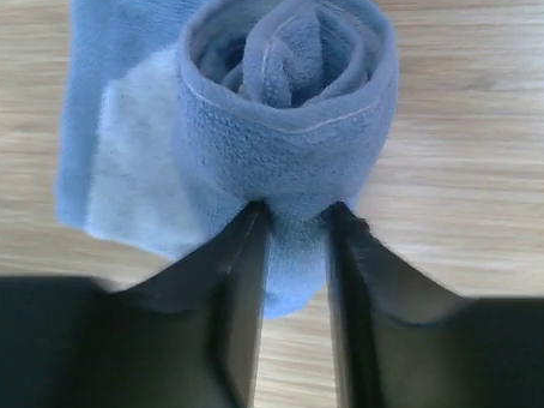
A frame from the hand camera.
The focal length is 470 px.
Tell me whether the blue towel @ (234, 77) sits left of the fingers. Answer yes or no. Yes.
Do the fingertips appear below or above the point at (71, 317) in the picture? Above.
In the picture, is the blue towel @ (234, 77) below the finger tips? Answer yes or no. No.
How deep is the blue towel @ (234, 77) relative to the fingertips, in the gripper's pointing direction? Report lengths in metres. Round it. 0.03 m forward.
